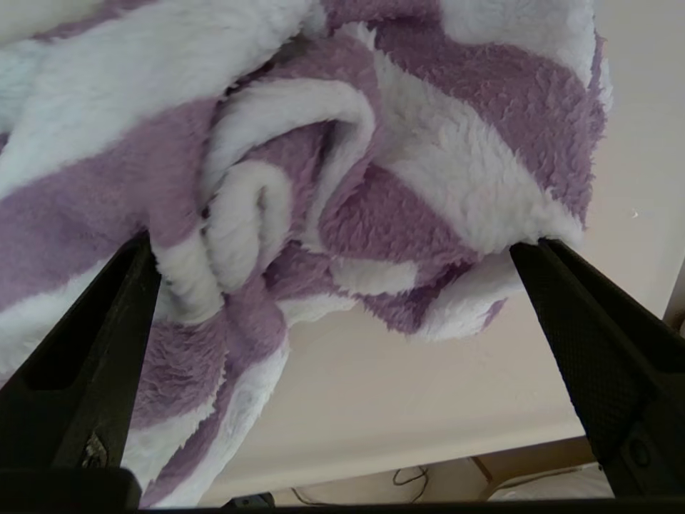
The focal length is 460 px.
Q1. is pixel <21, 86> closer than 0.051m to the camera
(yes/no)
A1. no

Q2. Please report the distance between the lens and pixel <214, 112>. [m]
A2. about 0.103m

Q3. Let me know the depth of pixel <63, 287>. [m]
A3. about 0.112m

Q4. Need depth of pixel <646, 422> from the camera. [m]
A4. about 0.077m

